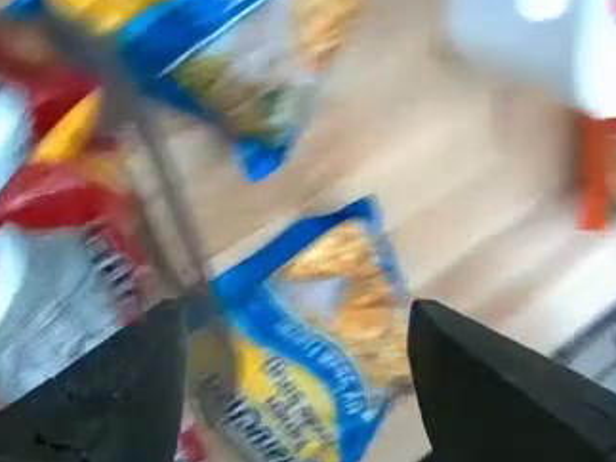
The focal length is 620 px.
pixel 140,420 distance from viewpoint	7.4 centimetres
distance from camera to pixel 147,399	7.6 centimetres
pixel 395,138 camera depth	30.4 centimetres
distance pixel 185,165 to pixel 140,420	18.3 centimetres
farther from lens, pixel 73,155 or pixel 409,134	pixel 409,134
